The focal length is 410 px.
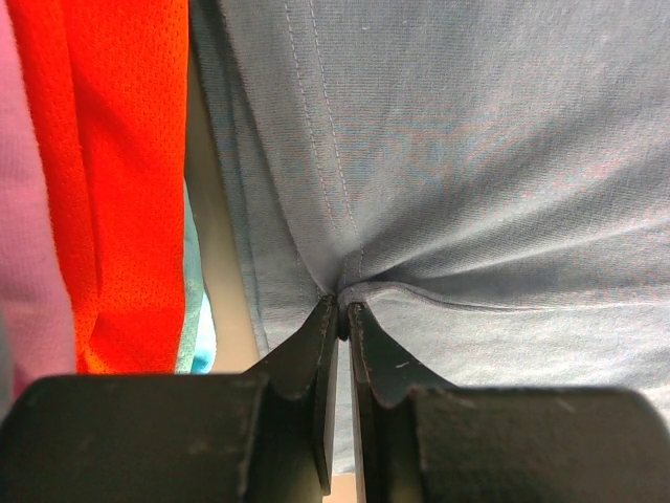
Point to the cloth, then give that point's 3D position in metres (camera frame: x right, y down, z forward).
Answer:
[471,157], at (0.036, -0.026, 0.113)

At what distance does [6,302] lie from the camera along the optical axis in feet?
0.215

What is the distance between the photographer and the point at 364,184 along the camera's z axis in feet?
0.395

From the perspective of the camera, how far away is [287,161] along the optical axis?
116 millimetres

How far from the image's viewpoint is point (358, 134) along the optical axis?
11.1cm

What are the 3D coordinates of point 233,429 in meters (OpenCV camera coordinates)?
(-0.009, 0.014, 0.033)

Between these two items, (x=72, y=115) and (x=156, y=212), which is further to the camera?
(x=156, y=212)

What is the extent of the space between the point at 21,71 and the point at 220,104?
0.161 feet

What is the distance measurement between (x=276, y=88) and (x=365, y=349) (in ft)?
0.224

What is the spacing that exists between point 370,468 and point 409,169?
0.080 m

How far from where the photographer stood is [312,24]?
94 millimetres

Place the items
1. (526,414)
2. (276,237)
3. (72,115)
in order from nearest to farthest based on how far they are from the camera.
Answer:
(526,414) < (72,115) < (276,237)

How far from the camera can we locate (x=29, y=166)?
66 mm

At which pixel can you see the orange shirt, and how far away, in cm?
[115, 157], 8.8 cm

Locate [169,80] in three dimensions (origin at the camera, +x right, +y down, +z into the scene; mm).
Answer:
(-36, -36, 85)

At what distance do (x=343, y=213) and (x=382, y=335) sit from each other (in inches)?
1.61

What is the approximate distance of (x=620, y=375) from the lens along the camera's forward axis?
16.9 cm

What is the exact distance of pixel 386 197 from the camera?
0.123 metres

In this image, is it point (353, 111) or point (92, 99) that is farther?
point (353, 111)
